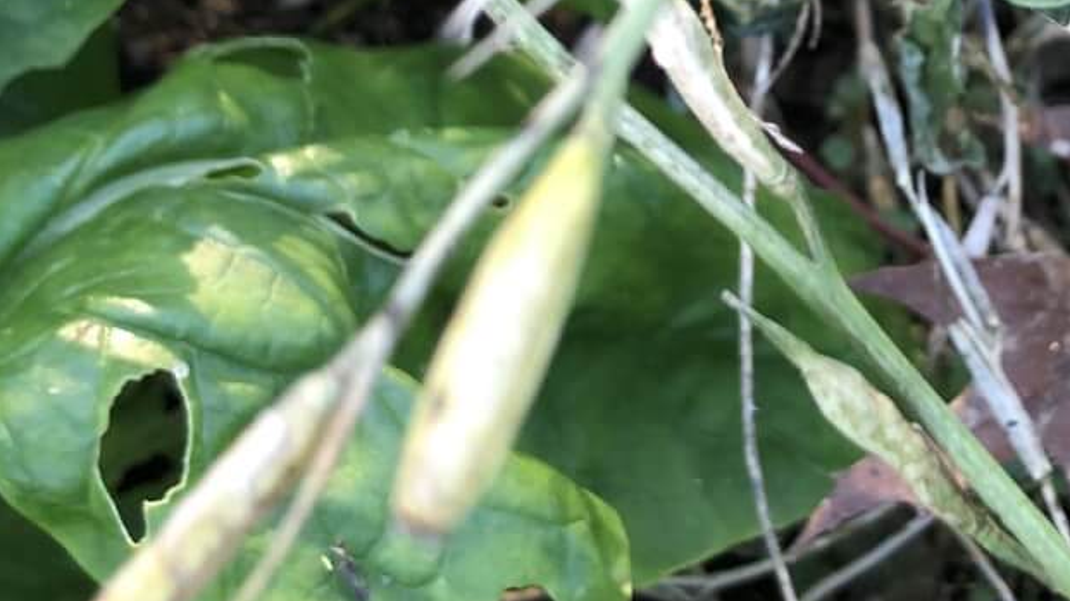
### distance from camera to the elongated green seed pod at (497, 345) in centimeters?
Roughly 32.8 centimeters.

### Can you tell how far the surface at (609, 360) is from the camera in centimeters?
Maybe 54.8 centimeters.

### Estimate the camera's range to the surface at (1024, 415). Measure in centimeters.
The surface at (1024, 415) sits about 51.6 centimeters away.

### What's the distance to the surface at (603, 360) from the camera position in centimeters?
That's 54.8 centimeters.

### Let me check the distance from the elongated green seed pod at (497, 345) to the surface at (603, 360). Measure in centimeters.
Just about 22.1 centimeters.

